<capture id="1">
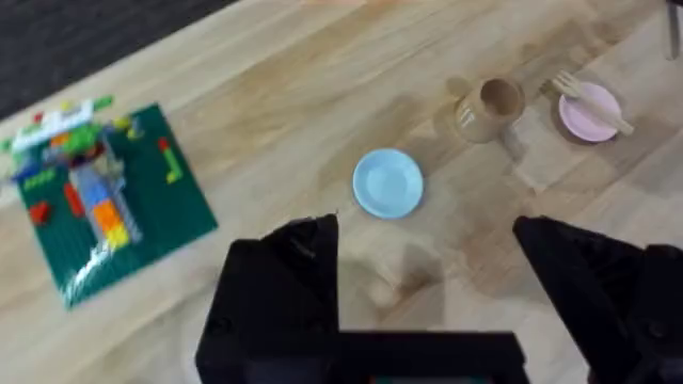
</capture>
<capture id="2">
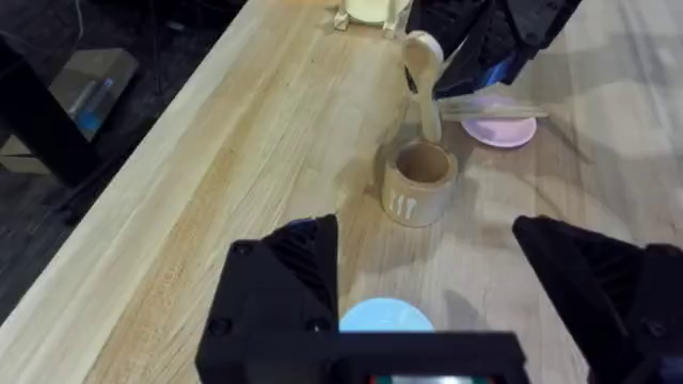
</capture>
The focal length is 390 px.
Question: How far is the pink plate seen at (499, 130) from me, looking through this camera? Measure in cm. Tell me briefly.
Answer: Approximately 41.6 cm.

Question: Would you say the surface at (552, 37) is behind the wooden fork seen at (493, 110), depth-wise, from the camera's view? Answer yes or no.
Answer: no

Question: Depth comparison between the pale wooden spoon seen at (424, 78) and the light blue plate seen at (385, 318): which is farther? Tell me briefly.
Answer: The light blue plate is further away.

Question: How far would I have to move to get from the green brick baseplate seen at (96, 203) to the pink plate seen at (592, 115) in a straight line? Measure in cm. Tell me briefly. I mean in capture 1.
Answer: Close to 55.8 cm.

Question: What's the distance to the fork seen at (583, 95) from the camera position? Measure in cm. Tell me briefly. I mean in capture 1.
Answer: Its depth is about 48.5 cm.

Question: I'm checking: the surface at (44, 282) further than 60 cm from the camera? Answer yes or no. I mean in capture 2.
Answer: no

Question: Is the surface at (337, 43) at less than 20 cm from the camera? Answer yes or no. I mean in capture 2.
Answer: no

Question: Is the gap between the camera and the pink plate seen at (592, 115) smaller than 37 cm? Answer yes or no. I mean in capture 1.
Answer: no

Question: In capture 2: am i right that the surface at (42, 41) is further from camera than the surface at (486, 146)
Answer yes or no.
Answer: yes

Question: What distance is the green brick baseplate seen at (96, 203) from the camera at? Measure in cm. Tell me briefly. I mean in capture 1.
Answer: It's 33.8 cm away.

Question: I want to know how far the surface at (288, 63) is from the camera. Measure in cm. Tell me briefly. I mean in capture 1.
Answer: That's 47.3 cm.

